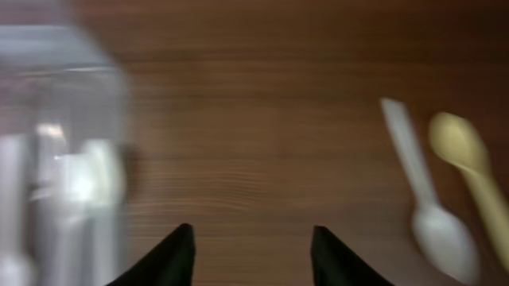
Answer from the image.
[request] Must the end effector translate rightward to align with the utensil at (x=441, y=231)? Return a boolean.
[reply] true
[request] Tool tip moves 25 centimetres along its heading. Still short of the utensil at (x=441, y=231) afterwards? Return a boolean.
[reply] false
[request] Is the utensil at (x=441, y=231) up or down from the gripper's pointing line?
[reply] down
